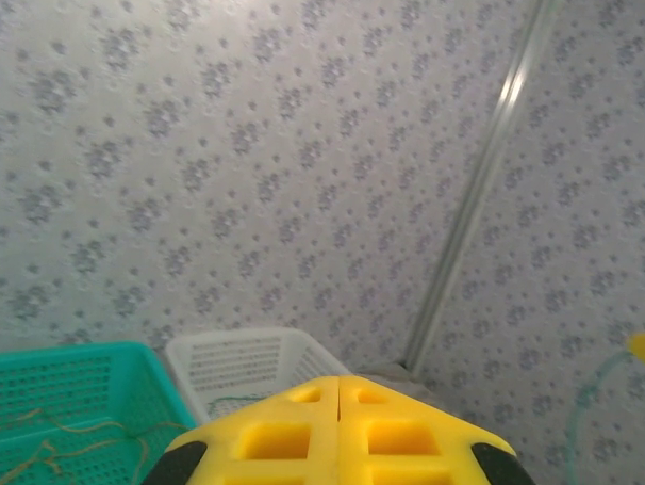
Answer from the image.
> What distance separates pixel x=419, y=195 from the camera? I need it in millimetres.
850 millimetres.
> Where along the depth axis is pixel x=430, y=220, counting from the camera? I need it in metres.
0.897 metres.
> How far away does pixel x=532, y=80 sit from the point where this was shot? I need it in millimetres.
838 millimetres.
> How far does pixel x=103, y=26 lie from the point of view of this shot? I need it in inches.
18.2 inches.
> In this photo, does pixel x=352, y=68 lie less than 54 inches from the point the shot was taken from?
Yes.
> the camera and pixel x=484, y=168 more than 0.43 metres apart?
Yes.
